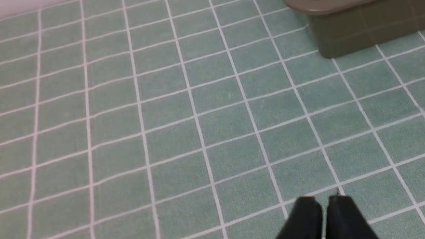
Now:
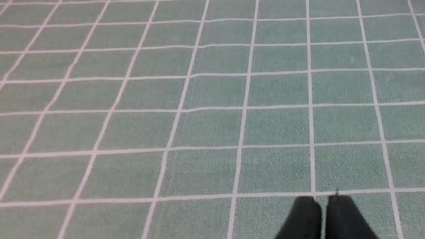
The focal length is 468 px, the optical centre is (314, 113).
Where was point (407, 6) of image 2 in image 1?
[264, 30]
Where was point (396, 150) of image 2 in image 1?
[280, 169]
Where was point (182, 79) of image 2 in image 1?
[85, 153]
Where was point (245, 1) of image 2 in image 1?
[120, 58]
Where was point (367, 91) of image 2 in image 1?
[247, 122]
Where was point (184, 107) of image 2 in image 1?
[95, 180]
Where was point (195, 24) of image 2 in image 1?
[80, 94]
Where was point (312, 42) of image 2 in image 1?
[192, 86]
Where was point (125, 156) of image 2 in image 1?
out of view
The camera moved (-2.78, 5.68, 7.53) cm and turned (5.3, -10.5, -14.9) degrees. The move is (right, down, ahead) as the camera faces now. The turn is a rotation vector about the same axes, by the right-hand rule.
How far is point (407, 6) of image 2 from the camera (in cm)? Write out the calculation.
In image 1: (264, 30)
Lens distortion: small
With the camera's turn undone = (264, 30) rotated by (-5.3, 10.5, 14.9) degrees = (366, 75)
Disparity in y = 75 − 6 = 69 px
Pixels from centre = 75 − 113 = -38 px
Depth = (focal length × move down − pixels from centre × move ahead) ÷ disparity = (468 × 5.68 − (-38) × 7.53) ÷ 69 = (2658.24 − (-286.14)) ÷ 69 = 2944.38 ÷ 69 = 42.7 cm
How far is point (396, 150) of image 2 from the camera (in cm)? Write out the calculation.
In image 1: (280, 169)
Lens distortion: small
With the camera's turn undone = (280, 169) rotated by (-5.3, 10.5, 14.9) degrees = (346, 214)
Disparity in y = 214 − 150 = 64 px
Pixels from centre = 214 − 113 = 101 px
Depth = (focal length × move down − pixels from centre × move ahead) ÷ disparity = (468 × 5.68 − 101 × 7.53) ÷ 64 = (2658.24 − 760.53) ÷ 64 = 1897.71 ÷ 64 = 29.7 cm
